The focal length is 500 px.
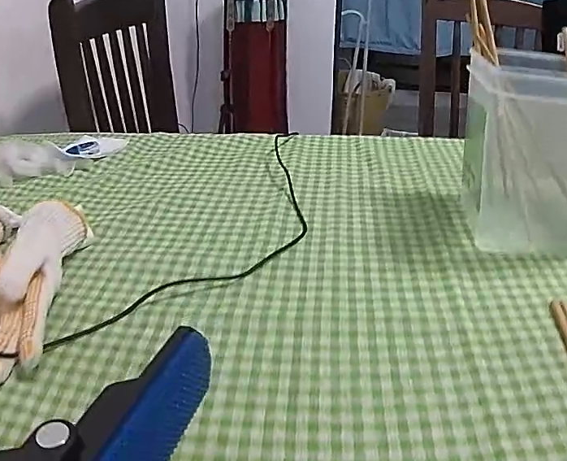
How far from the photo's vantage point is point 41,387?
1.010 feet

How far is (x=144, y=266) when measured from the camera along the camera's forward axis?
43.7 centimetres

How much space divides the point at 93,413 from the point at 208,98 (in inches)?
75.21

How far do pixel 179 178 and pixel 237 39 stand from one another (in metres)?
1.223

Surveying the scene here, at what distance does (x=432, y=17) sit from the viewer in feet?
3.573

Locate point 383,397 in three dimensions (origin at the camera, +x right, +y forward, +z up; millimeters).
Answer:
(59, 298, -106)

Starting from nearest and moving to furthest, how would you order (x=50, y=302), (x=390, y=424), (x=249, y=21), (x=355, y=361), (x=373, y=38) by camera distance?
(x=390, y=424) → (x=355, y=361) → (x=50, y=302) → (x=249, y=21) → (x=373, y=38)

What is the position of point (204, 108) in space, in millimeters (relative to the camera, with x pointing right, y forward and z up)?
(-324, 1916, 468)

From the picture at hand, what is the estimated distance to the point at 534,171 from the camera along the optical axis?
39.5cm

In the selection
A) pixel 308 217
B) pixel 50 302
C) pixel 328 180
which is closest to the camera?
pixel 50 302

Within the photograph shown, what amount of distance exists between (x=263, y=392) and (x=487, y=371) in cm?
14.9

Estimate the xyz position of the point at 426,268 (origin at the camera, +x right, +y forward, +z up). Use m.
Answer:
(0.123, 0.422, -0.034)

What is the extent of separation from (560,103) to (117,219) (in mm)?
444

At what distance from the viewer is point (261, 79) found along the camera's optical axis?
1.731 meters

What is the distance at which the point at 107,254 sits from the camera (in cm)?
45.7

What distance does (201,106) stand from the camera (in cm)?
190.8

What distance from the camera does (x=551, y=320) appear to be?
344 mm

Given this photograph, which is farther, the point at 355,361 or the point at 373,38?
the point at 373,38

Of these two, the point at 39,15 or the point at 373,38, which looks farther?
the point at 373,38

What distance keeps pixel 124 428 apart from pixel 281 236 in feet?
1.321

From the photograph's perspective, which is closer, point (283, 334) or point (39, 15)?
point (283, 334)

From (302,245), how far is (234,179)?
6.87 inches

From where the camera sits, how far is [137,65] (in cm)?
101.1
